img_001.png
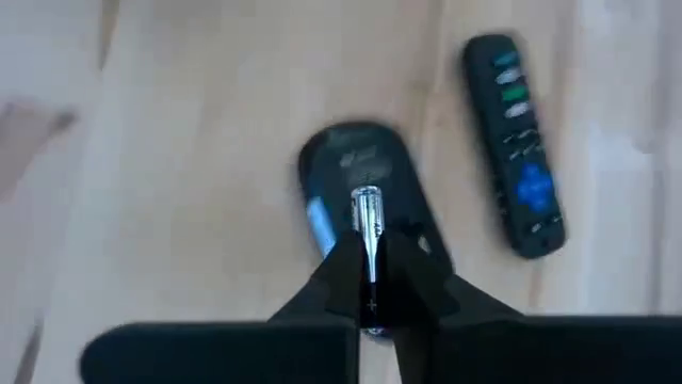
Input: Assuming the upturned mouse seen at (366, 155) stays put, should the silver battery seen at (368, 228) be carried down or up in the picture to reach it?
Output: up
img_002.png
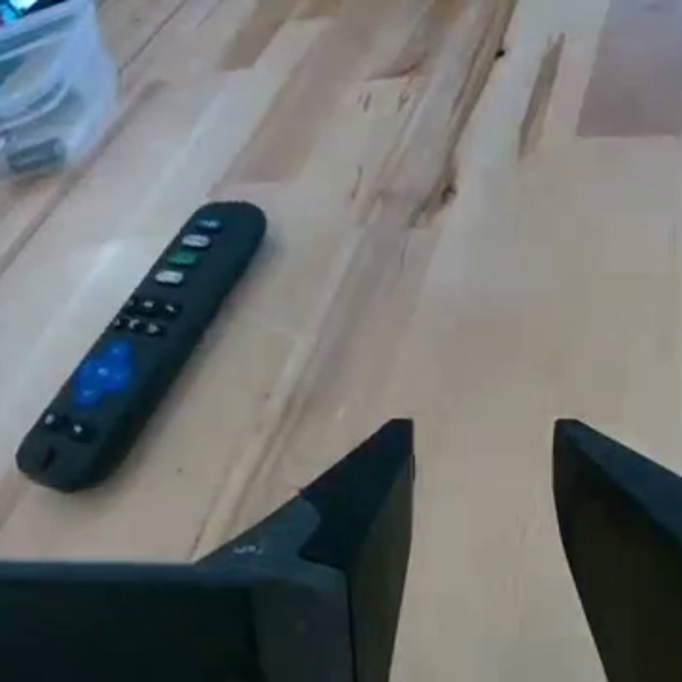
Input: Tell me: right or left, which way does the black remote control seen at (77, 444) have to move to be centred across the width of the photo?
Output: right
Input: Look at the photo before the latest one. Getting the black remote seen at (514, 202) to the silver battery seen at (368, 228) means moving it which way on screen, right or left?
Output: left
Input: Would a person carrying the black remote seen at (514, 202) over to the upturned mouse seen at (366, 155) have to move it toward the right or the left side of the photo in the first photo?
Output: left
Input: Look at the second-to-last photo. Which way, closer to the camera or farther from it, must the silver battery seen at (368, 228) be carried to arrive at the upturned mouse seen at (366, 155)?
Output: farther
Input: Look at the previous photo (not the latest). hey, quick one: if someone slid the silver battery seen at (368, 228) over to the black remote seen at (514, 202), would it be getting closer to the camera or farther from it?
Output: farther
